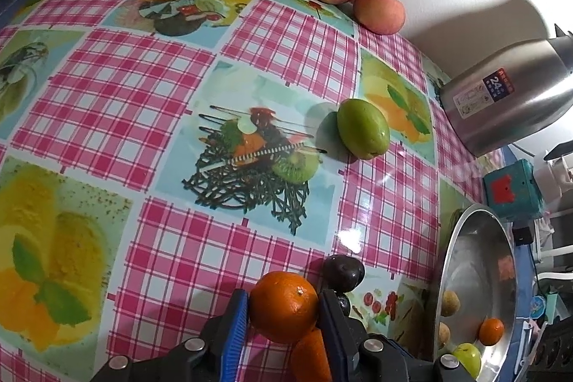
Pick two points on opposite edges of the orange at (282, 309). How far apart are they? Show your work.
Physical size ≈ 3.6 cm
Opposite edges: (278, 343), (287, 272)
Apparent size = √((287 - 278)² + (343 - 272)²) = 72 px
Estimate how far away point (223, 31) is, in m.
0.172
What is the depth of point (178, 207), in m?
0.141
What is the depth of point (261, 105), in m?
0.173
